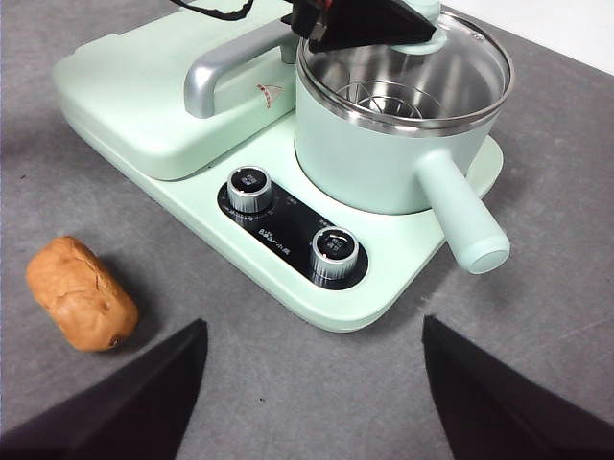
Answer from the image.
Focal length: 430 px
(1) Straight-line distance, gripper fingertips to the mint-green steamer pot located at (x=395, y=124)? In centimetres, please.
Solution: 18.8cm
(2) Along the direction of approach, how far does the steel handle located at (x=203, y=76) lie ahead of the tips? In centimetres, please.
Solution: 24.7cm
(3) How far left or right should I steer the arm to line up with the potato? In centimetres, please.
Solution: 16.7cm left
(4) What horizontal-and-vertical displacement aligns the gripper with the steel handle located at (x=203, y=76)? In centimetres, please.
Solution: 8.5cm left and 6.1cm up
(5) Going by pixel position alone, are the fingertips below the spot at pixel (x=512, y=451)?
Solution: no
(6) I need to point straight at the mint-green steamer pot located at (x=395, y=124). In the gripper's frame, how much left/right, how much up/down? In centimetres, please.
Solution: 5.1cm right and 3.5cm up
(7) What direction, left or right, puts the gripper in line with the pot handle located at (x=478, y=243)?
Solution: right
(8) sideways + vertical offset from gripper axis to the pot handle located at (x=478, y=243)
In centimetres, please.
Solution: 9.4cm right and 2.7cm down
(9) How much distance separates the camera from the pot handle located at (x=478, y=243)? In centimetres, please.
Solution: 25.1cm
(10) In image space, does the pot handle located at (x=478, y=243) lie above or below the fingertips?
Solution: above
